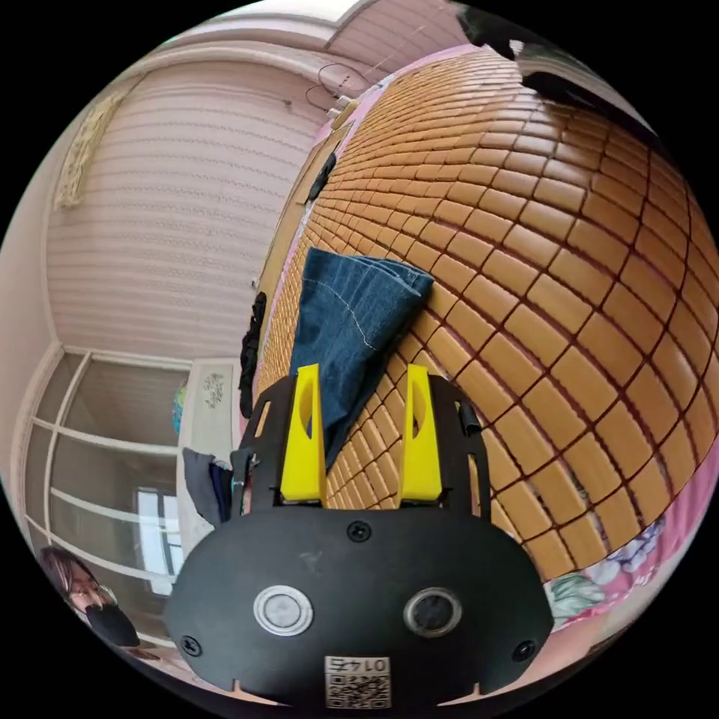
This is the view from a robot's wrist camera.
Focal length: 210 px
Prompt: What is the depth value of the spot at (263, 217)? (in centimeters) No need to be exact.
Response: 118

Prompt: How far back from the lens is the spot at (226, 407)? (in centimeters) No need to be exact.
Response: 148

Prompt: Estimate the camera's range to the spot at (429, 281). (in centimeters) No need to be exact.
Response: 15

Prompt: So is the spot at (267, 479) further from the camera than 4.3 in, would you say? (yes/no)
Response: No.

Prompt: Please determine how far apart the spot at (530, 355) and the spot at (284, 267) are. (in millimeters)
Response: 785

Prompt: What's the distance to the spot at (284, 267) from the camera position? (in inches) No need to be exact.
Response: 27

